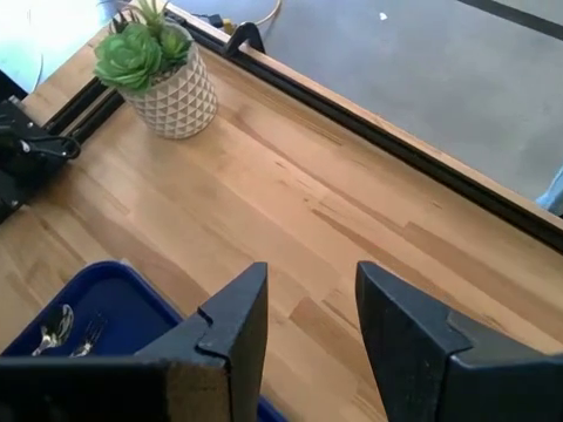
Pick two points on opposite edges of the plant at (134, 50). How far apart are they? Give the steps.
Real size ≈ 12.2 cm
Opposite edges: (97, 77), (169, 26)
Size in pixels = √((169 - 97)² + (77 - 26)²) = 88 px
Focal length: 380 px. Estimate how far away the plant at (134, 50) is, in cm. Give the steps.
Depth = focal length × real size / size in pixels = 380 × 12.2 / 88 = 52.7 cm
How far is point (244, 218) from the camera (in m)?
0.563
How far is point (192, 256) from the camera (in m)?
0.554
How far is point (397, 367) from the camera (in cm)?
7.8
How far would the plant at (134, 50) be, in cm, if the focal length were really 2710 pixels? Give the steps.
Depth = focal length × real size / size in pixels = 2710 × 12.2 / 88 = 375.7 cm
